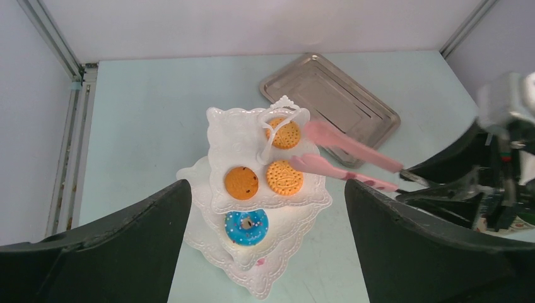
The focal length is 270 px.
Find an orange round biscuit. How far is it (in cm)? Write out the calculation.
Position in the image: (283, 177)
Edge pixels: (269, 167), (298, 190)
Size in the image = sqrt((298 - 269)^2 + (190 - 167)^2) = 37 px
True size: about 4.8 cm
Distance from the camera = focal length * true size / size in the image = 270 * 4.8 / 37 = 35.0 cm
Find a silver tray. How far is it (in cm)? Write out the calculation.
Position in the image: (317, 85)
Edge pixels: (278, 70), (399, 125)
Size in the image = sqrt((399 - 278)^2 + (125 - 70)^2) = 133 px
True size: about 37.5 cm
Distance from the camera = focal length * true size / size in the image = 270 * 37.5 / 133 = 76.1 cm
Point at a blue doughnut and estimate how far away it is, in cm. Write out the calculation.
Position in the image: (248, 223)
Edge pixels: (225, 229), (268, 226)
Size in the image = sqrt((268 - 225)^2 + (229 - 226)^2) = 43 px
True size: about 6.4 cm
Distance from the camera = focal length * true size / size in the image = 270 * 6.4 / 43 = 40.2 cm
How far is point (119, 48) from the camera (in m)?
0.72
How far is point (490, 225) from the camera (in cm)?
25.6
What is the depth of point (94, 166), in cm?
58.9
